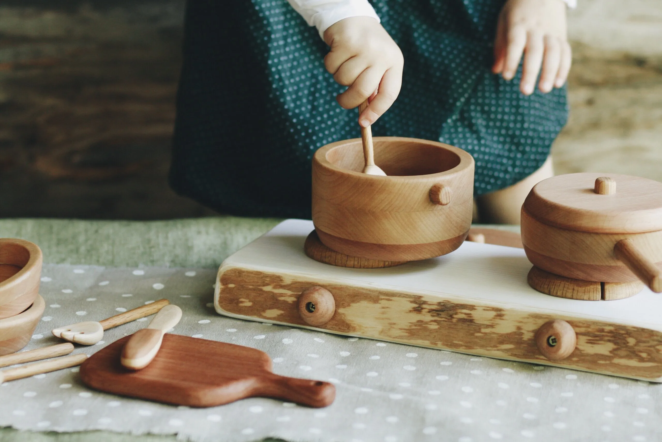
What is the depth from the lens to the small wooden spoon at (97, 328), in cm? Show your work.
Edges: (55, 335), (169, 304)
Physical size across the line of sight ~ 7.4 cm
Size in pixels = sqrt((169 - 55)**2 + (335 - 304)**2) = 118 px
Focal length ~ 1460 px
Distance = focal length * physical size / size in pixels = 1460 * 7.4 / 118 = 91.6 cm
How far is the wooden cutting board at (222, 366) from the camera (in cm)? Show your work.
Edges: (86, 359), (333, 400)
Physical size across the line of sight ~ 14.7 cm
Size in pixels = sqrt((333 - 86)**2 + (400 - 359)**2) = 250 px
Distance = focal length * physical size / size in pixels = 1460 * 14.7 / 250 = 85.8 cm
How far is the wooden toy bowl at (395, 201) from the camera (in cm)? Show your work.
Edges: (312, 199), (472, 199)
Physical size across the line of sight ~ 10.0 cm
Size in pixels = 472 - 312 = 160 px
Distance = focal length * physical size / size in pixels = 1460 * 10.0 / 160 = 91.2 cm
